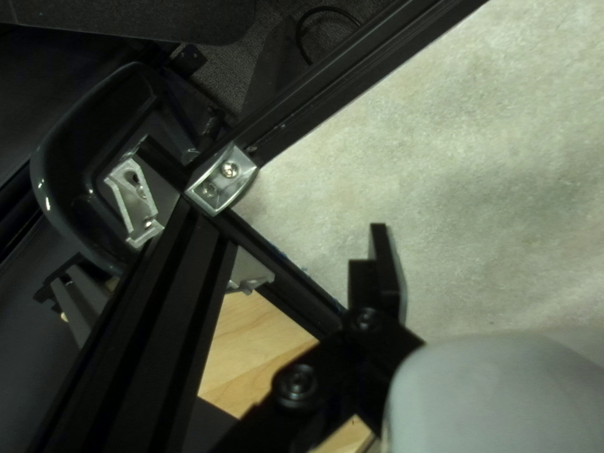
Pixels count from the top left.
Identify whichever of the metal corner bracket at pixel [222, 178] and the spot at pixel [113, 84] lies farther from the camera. spot at pixel [113, 84]
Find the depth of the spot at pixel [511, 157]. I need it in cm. 22.3
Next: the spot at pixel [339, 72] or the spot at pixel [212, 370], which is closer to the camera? spot at pixel [339, 72]
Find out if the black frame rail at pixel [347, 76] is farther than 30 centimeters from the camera No
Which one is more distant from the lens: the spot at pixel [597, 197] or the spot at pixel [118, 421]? spot at pixel [597, 197]
